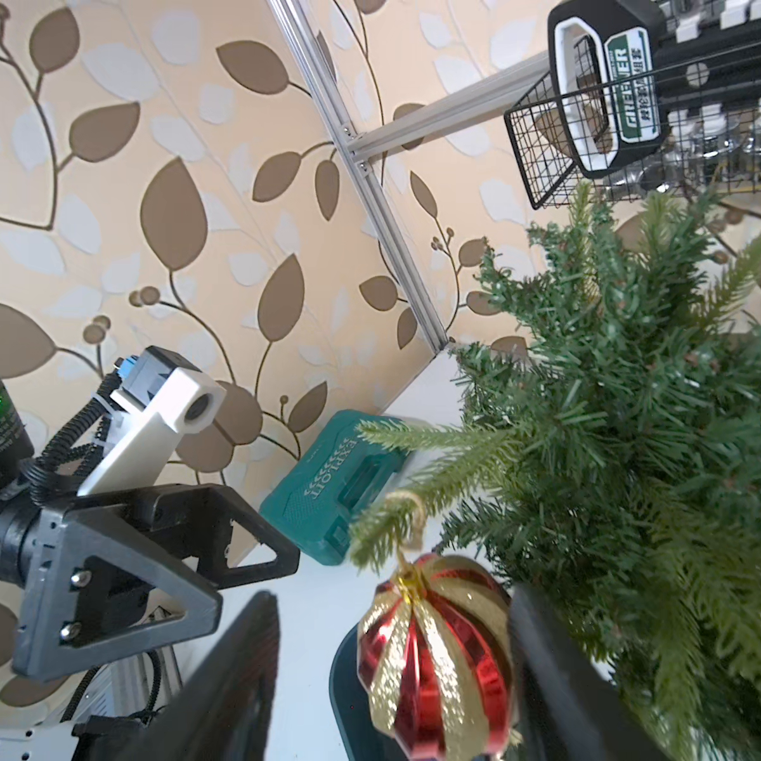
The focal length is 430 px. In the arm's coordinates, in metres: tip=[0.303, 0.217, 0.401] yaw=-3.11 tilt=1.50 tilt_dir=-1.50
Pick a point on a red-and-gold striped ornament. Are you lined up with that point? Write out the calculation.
Red-and-gold striped ornament: at (436, 651)
Spot straight below the gripper: (490, 752)
Error right in the image ~ -0.006 m
Error up in the image ~ 0.019 m
Image right, in the arm's axes = (cos(yaw), sin(yaw)) = (cos(-3.11), sin(-3.11)) = (-1.000, -0.032)
Image up, in the arm's axes = (-sin(yaw), cos(yaw)) = (0.032, -1.000)
Move = error right * image right + error up * image up = -0.006 * (-1.000, -0.032) + 0.019 * (0.032, -1.000) = (0.007, -0.019) m
Goal = tip + move = (0.303, 0.217) + (0.007, -0.019) = (0.310, 0.198) m
Distance to move = sqrt(0.007**2 + (-0.019)**2) = 0.02025 m
Lined up (within 0.02 m)? 0.02025 >= 0.02, so no
